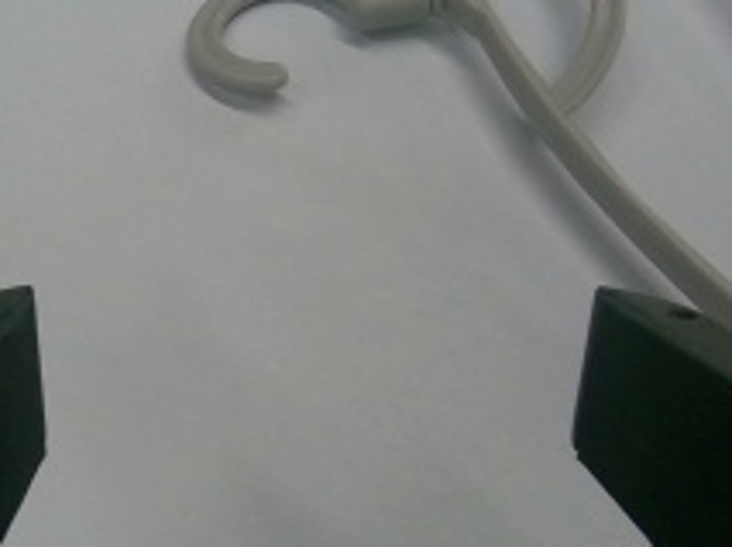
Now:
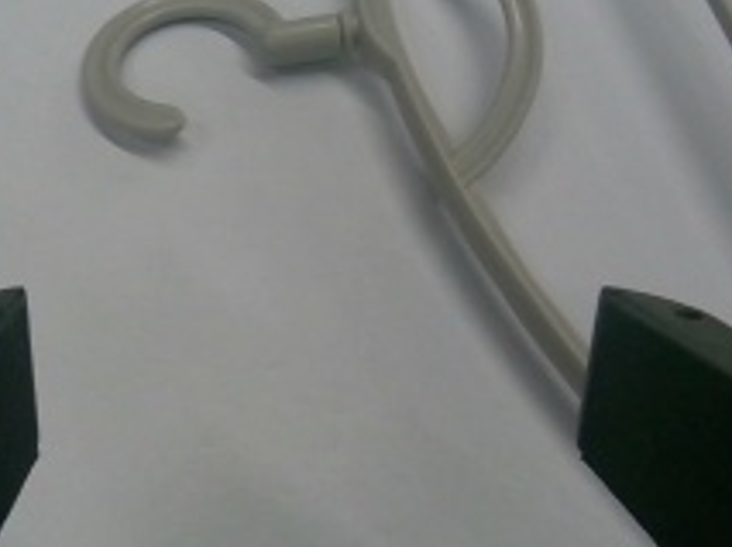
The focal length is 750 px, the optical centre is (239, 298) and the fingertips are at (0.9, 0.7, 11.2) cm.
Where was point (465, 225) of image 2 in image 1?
[564, 155]
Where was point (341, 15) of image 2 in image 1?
out of view
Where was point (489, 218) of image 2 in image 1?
[590, 144]
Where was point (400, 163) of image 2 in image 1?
[493, 109]
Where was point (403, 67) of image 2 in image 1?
[492, 18]
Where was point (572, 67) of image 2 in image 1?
[654, 22]
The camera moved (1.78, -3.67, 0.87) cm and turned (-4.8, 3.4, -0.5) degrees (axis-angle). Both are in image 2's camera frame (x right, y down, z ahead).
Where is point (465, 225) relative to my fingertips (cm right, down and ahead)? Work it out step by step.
Match in image 1: (564, 155)
Lens distortion: small
Corrected for the turn = (564, 155) rotated by (4.8, -3.4, 0.5) degrees = (520, 96)
Disparity in y = 96 - 225 = -129 px
Pixels from centre = 96 - 298 = -202 px
Depth = (focal length × move down - pixels from centre × move ahead) / disparity = (750 × (-3.67) - (-202) × 0.87) / (-129) = (-2752.5 - (-175.74)) / (-129) = -2576.76 / (-129) = 20.0 cm
Right of the camera = (x - centre x) × depth / focal length = (465 - 239) × 20.0 / 750 = 6.0 cm
Down from the camera = (y - centre y) × depth / focal length = (225 - 298) × 20.0 / 750 = -1.9 cm
From the fingertips = (right, down, depth) - fingertips = (6.0, -1.9, 20.0) - (0.9, 0.7, 11.2) = (5.1, -2.6, 8.8) cm
Is that point where the fingertips would close? no
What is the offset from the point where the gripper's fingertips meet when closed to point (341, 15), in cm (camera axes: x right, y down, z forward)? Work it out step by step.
Match in image 1: out of view, so can't triangulate
Depth ≈ 23.3 cm
Right of the camera = (x - centre x) × depth / focal length = (341 - 239) × 23.3 / 750 = 3.2 cm
Down from the camera = (y - centre y) × depth / focal length = (15 - 298) × 23.3 / 750 = -8.8 cm
From the fingertips = (right, down, depth) - fingertips = (3.2, -8.8, 23.3) - (0.9, 0.7, 11.2) = (2.3, -9.5, 12.1) cm
Is that point where the fingertips would close? no
